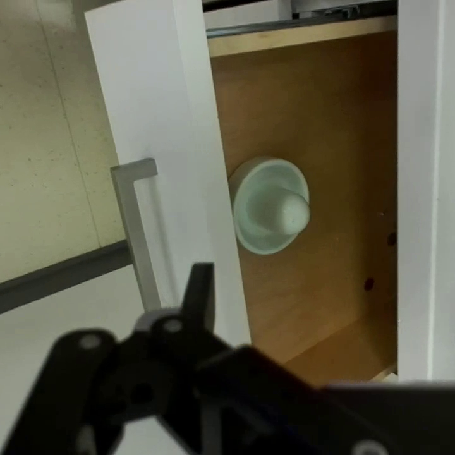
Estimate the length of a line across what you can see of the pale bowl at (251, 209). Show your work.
True size ≈ 10.4 cm
Opposite edges: (264, 157), (277, 252)
Size in the image = √((277 − 264)² + (252 − 157)²) = 96 px
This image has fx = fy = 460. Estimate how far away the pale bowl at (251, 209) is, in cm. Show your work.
Distance from the camera = focal length × true size ÷ size in the image = 460 × 10.4 ÷ 96 = 49.8 cm
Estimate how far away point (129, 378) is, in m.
0.111
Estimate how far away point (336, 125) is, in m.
0.542
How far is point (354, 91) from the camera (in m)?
0.543
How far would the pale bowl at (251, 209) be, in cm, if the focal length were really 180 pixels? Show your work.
Distance from the camera = focal length × true size ÷ size in the image = 180 × 10.4 ÷ 96 = 19.5 cm
